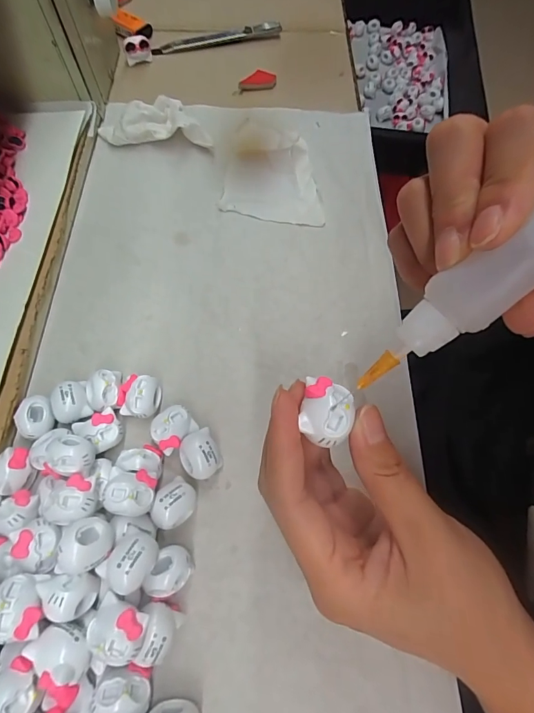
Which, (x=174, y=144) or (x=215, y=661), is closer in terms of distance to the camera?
(x=215, y=661)

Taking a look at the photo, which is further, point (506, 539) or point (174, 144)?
point (174, 144)

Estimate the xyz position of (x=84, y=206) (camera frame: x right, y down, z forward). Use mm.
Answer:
(-148, -122, 295)

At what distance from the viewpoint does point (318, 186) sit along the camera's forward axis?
30.5 cm

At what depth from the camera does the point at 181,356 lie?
25.8 centimetres

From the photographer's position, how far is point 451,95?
2.264ft

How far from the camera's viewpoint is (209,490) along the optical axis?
0.23m

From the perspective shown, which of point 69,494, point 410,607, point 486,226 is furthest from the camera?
point 69,494

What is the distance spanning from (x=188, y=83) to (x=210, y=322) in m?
0.29

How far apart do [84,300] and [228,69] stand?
30.2cm

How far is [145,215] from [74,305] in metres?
0.09

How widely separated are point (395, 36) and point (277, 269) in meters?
0.76

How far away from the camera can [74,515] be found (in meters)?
0.19

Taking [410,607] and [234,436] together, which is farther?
[234,436]

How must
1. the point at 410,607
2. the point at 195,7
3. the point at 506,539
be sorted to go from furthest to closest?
the point at 195,7
the point at 506,539
the point at 410,607

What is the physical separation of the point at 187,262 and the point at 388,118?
588 millimetres

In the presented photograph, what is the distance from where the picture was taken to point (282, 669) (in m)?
0.20

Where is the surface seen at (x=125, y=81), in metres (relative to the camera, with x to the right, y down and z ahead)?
(-0.142, -0.276, 0.359)

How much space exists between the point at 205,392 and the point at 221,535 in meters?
0.08

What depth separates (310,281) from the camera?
0.906 ft

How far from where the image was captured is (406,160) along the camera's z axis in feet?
1.99

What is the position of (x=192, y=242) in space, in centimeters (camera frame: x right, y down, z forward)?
(-5.7, -8.8, 28.6)

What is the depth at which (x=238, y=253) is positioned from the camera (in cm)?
28.5
